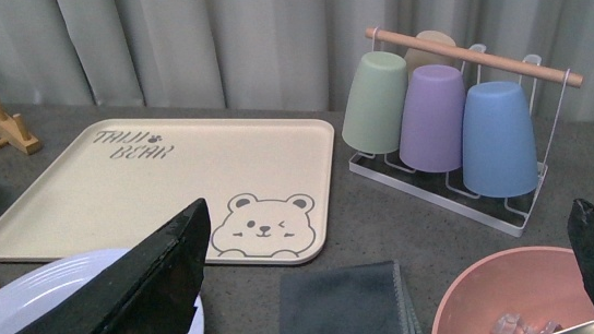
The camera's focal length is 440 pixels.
How far must the end effector move forward until its tips are level with the grey cloth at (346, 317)? Approximately 164 millimeters.
How far must the end effector move forward until its tips are level with the plate at (35, 293)? Approximately 185 millimeters.
How far must the end effector move forward until its tips are level with the pink bowl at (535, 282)? Approximately 154 millimeters.
Which way, and how far, should the hand shift sideways to be centered on the grey cloth? Left: 8 millimeters.
Do you need to move left to be aligned with the pink bowl? Return a boolean. False
